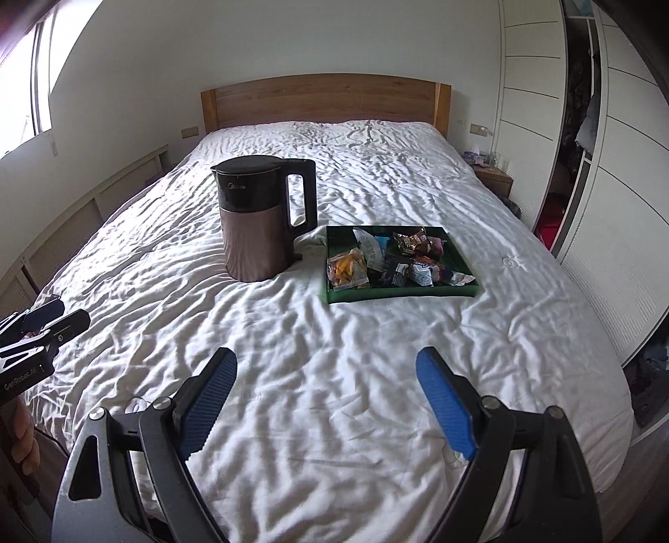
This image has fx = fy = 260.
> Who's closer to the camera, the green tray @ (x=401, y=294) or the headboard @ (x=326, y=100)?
the green tray
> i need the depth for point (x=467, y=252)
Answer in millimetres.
about 550 mm
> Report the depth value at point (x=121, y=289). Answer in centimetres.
about 47 cm
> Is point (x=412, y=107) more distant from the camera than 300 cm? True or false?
false
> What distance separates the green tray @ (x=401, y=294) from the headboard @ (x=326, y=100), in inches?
about 64 in
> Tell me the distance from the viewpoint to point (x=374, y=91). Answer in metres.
about 1.40 m
